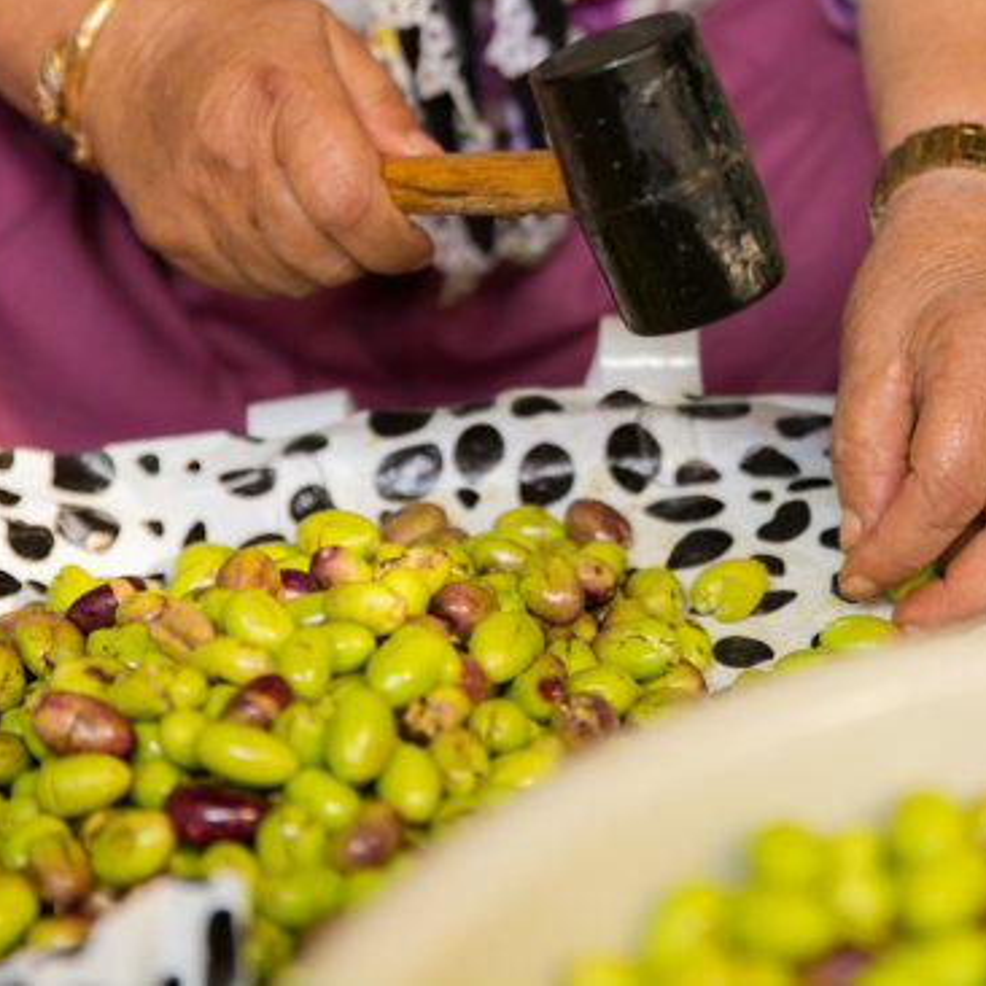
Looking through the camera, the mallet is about 100.0 centimetres away.
